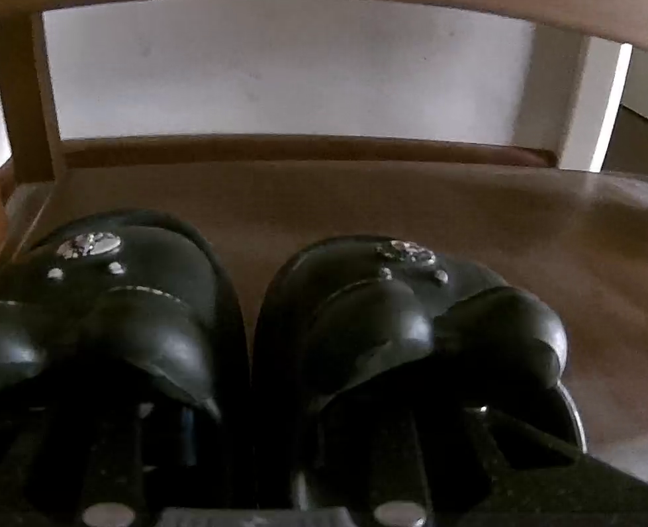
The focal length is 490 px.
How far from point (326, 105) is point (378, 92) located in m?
0.054

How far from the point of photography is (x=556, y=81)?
46.6cm

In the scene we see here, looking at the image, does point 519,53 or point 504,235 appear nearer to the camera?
point 504,235

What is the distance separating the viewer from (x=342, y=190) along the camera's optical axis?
38.8 centimetres

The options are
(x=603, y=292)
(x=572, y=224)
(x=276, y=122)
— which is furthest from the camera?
(x=276, y=122)

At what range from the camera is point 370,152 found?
18.81 inches

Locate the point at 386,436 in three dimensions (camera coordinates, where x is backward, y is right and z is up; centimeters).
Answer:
(-7.2, 1.0, -2.6)

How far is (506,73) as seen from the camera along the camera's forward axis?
0.460 m

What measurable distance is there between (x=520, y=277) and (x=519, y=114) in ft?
0.840

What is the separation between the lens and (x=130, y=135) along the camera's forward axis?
47.2 centimetres

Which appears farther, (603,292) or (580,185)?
(580,185)

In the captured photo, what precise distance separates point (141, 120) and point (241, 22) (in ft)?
0.472

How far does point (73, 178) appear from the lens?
371mm

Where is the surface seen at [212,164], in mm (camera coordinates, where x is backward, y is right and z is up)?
(-408, -94, 85)

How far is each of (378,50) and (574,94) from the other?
23.1 centimetres

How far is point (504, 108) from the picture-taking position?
1.587ft

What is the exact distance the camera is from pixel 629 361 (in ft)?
0.852

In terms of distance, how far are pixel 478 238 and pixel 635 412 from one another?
16.9 centimetres

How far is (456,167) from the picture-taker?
0.437m

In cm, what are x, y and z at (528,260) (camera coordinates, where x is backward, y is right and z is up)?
(-33.3, 14.7, 0.1)

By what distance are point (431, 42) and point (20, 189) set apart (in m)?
0.397

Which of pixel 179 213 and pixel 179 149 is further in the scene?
pixel 179 149

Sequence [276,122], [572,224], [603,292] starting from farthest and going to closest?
[276,122], [572,224], [603,292]
